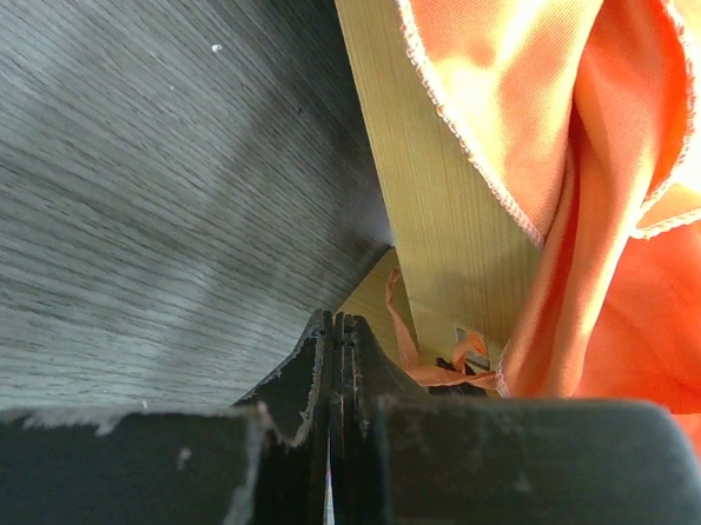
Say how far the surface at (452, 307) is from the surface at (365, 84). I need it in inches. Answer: ~3.1 in
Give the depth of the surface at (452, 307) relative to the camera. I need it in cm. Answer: ~17.0 cm
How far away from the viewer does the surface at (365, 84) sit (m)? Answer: ~0.127 m
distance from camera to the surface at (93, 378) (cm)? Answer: ~14.9 cm
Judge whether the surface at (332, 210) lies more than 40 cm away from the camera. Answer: No
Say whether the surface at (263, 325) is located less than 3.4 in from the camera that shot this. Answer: No
